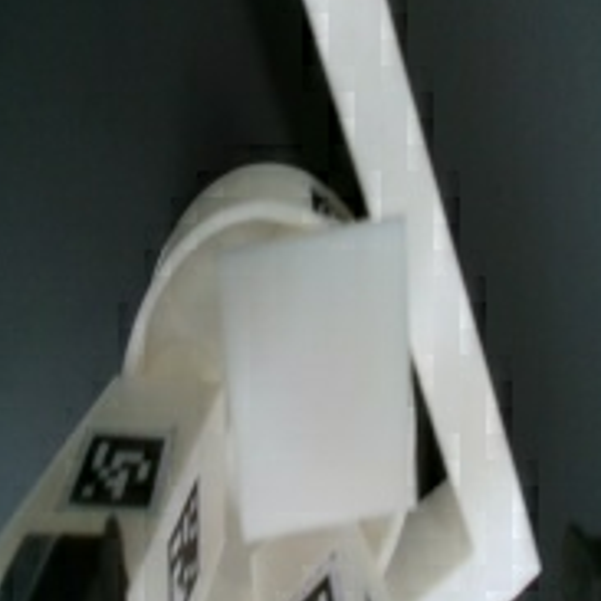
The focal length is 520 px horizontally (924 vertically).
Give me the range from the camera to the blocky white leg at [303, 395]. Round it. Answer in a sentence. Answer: In camera coordinates, the blocky white leg at [303, 395] has a depth of 10cm.
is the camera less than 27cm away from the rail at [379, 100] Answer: Yes.
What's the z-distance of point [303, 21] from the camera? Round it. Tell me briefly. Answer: The picture puts point [303, 21] at a depth of 18cm.
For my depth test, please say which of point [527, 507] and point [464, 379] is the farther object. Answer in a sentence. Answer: Measured from the camera, the farther of point [527, 507] and point [464, 379] is point [527, 507].
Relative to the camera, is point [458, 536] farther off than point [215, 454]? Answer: Yes.
